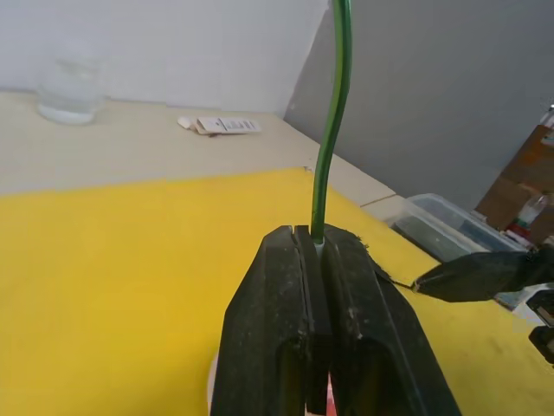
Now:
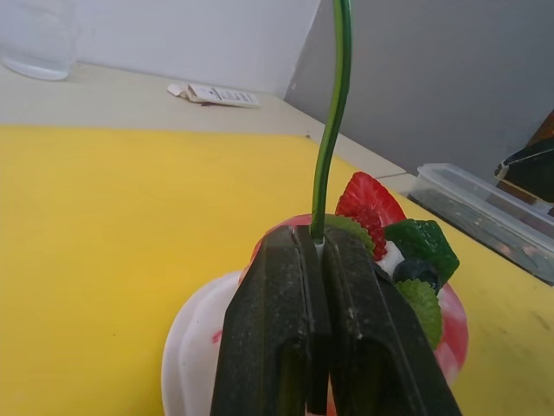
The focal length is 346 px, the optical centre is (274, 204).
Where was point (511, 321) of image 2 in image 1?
[469, 346]
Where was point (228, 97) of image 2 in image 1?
[233, 126]
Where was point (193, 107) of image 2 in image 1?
[201, 141]
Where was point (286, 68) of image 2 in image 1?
[286, 90]
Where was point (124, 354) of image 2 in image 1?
[174, 387]
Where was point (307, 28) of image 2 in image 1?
[306, 53]
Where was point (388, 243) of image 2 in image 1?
hidden
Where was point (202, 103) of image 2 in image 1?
[209, 135]
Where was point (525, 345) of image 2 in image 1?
[477, 367]
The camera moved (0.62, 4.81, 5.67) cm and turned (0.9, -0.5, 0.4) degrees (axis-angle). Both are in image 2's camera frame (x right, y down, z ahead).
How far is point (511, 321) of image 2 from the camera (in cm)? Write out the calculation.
Same point in image 1: (469, 346)
Lens distortion: small
With the camera's turn undone = (469, 346) rotated by (-0.9, 0.5, -0.4) degrees = (475, 352)
Shift in x = 475 − 511 = -36 px
Pixels from centre = 475 − 274 = 201 px
Depth = (focal length × move right − pixels from centre × move ahead) / shift = (346 × 0.62 − 201 × 5.67) / (-36) = (214.52 − 1139.67) / (-36) = -925.15 / (-36) = 25.7 cm
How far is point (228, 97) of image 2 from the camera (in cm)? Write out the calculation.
Same point in image 1: (233, 126)
Lens distortion: small
With the camera's turn undone = (233, 126) rotated by (-0.9, 0.5, -0.4) degrees = (236, 132)
Shift in y = 132 − 97 = 35 px
Pixels from centre = 132 − 204 = -72 px
Depth = (focal length × move down − pixels from centre × move ahead) / shift = (346 × 4.81 − (-72) × 5.67) / 35 = (1664.26 − (-408.24)) / 35 = 2072.5 / 35 = 59.2 cm
